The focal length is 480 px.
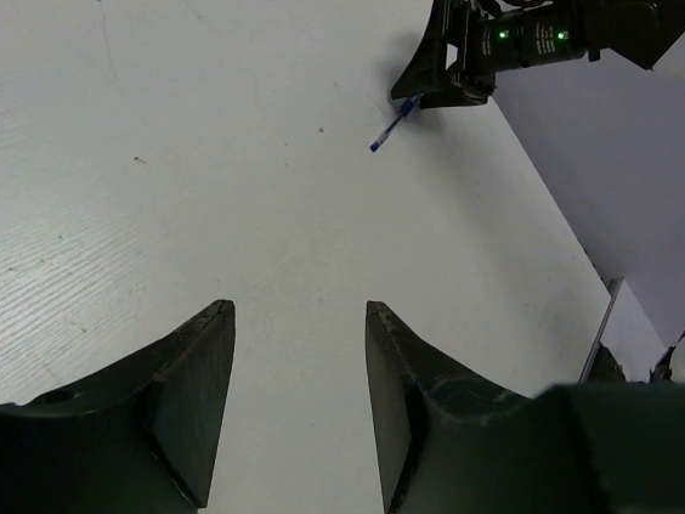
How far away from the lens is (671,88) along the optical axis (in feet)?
2.295

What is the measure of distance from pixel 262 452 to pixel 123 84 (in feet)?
1.042

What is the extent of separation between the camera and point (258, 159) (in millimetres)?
445

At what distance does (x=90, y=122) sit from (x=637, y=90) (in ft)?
2.432

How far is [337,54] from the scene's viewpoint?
563mm

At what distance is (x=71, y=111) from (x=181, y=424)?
0.341 meters

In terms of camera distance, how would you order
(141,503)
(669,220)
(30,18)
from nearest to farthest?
1. (141,503)
2. (30,18)
3. (669,220)

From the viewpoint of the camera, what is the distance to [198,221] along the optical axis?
1.274ft

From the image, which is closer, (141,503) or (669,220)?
(141,503)

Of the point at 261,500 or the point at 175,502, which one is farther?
the point at 261,500

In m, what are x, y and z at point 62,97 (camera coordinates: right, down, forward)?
(-0.212, -0.120, 0.346)

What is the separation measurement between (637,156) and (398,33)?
42.5 cm

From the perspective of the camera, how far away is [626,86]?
0.726 meters

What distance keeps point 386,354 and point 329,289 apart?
0.356 m

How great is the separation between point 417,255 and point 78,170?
35.5 cm

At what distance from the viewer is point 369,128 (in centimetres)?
56.2

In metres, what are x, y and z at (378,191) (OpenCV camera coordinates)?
(0.039, -0.073, 0.538)

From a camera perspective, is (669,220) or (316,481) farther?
(669,220)

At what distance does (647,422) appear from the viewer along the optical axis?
34 mm

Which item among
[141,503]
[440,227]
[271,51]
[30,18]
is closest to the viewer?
[141,503]

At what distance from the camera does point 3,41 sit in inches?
12.96

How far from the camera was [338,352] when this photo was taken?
0.442 metres

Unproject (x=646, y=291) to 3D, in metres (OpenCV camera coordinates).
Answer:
(0.539, 0.060, 0.871)
